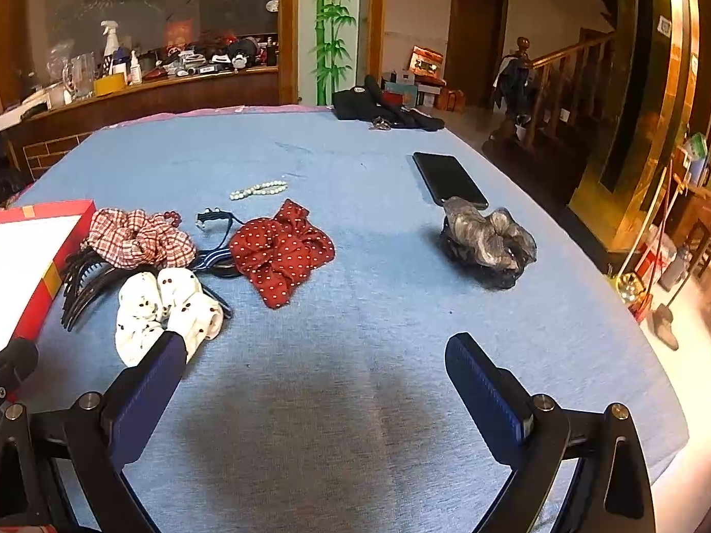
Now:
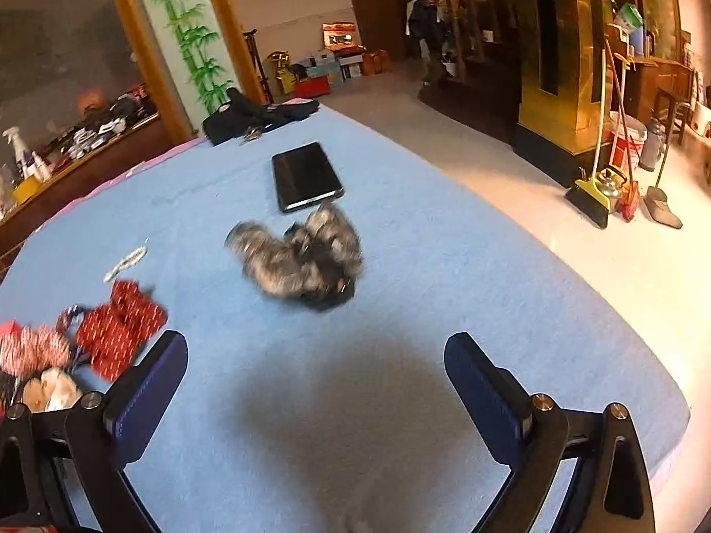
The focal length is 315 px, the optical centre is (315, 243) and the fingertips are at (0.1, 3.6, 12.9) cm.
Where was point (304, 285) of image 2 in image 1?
[510, 263]
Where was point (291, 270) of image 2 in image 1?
[499, 249]
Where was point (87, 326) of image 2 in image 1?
[251, 232]
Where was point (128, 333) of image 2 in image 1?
[307, 255]
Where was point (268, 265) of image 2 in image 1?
[489, 239]
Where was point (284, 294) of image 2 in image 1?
[496, 267]
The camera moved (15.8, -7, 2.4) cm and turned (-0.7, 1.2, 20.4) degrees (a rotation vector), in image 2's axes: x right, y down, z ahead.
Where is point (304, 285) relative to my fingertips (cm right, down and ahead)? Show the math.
Match in image 1: (510, 263)
Lens distortion: too large to triangulate
Estimated depth ≈ 21.8 cm
Right of the camera = (x - centre x) * depth / focal length = (304 - 315) * 21.8 / 315 = -0.8 cm
Down from the camera = (y - centre y) * depth / focal length = (285 - 243) * 21.8 / 315 = 2.9 cm
From the fingertips = (right, down, depth) - fingertips = (-0.8, 2.9, 21.8) - (0.1, 3.6, 12.9) = (-0.9, -0.7, 8.9) cm
Between the fingers? no
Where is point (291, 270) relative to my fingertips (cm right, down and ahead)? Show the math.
Match in image 1: (499, 249)
Lens distortion: too large to triangulate
Estimated depth ≈ 22.2 cm
Right of the camera = (x - centre x) * depth / focal length = (291 - 315) * 22.2 / 315 = -1.7 cm
Down from the camera = (y - centre y) * depth / focal length = (270 - 243) * 22.2 / 315 = 1.9 cm
From the fingertips = (right, down, depth) - fingertips = (-1.7, 1.9, 22.2) - (0.1, 3.6, 12.9) = (-1.8, -1.7, 9.3) cm
Between the fingers? no
